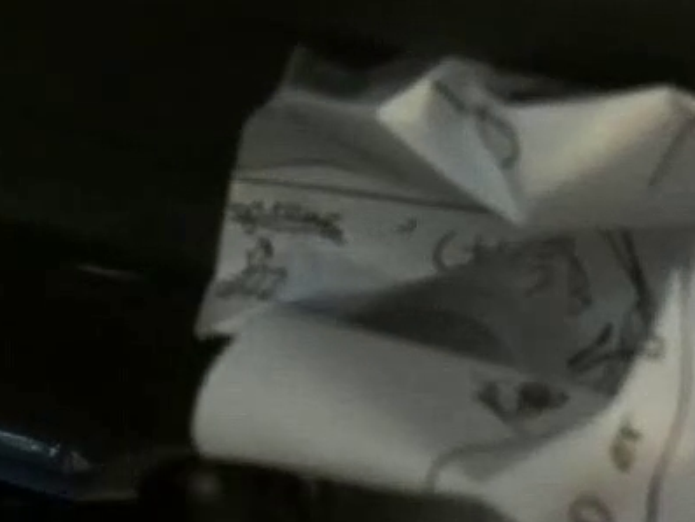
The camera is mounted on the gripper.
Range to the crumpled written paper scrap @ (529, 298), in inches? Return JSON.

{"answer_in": 4.9}

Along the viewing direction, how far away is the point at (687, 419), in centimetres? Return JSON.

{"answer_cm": 11.5}

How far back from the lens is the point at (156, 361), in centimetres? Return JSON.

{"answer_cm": 48.6}

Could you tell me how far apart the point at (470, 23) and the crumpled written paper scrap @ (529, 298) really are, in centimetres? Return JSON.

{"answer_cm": 2.8}

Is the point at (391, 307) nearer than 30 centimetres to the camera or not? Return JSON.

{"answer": true}

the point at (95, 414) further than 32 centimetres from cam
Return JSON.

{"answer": true}

